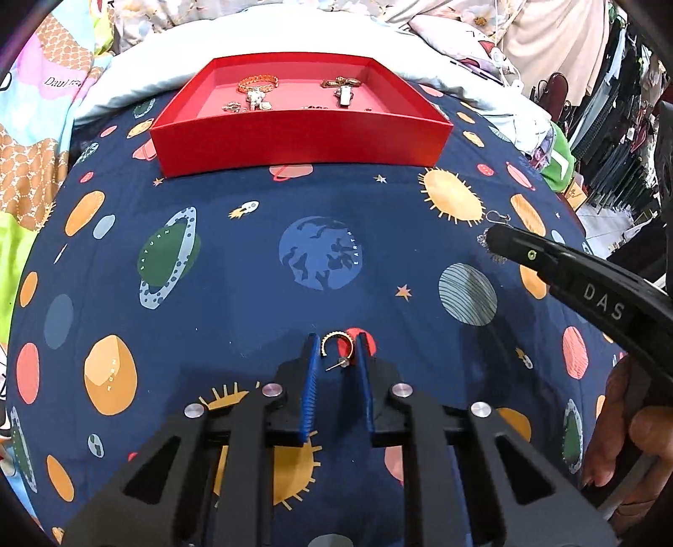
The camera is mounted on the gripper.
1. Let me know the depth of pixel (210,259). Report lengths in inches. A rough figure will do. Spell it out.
six inches
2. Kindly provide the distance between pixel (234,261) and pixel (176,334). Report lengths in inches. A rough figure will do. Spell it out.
two inches
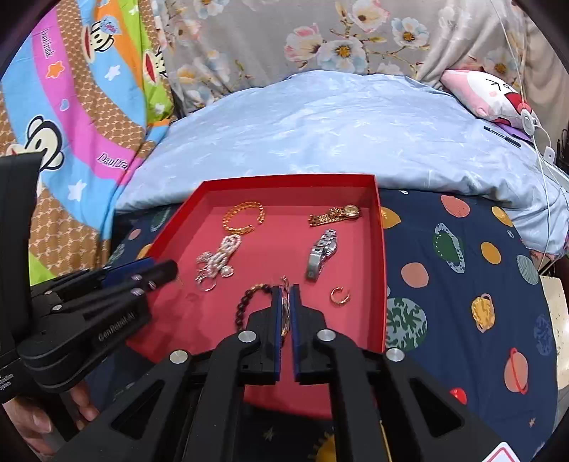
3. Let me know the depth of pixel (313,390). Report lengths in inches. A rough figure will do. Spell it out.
five inches
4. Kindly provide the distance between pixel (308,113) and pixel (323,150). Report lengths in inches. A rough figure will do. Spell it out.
ten inches
